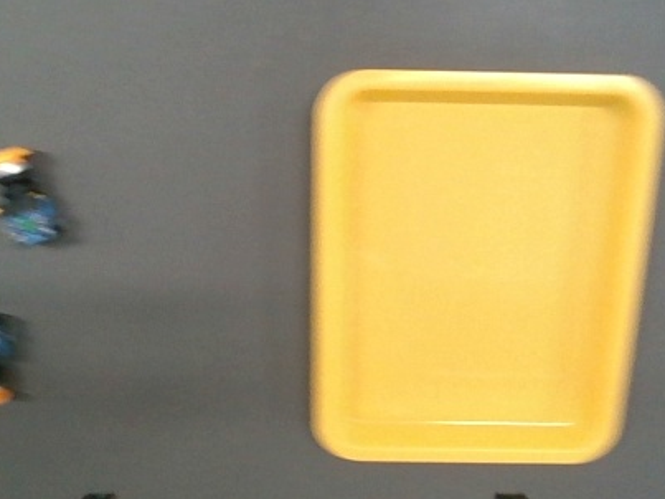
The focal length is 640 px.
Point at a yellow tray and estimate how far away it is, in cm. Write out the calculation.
Location: (484, 202)
Opposite edges: (481, 461), (490, 72)
Size in pixels = √((490 − 481)² + (461 − 72)²) = 389 px
Physical size ≈ 33.0 cm
Distance from the camera = focal length × physical size ÷ size in pixels = 640 × 33.0 ÷ 389 = 54.3 cm
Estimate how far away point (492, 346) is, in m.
0.57
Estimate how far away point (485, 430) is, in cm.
58.6
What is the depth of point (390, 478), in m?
0.61
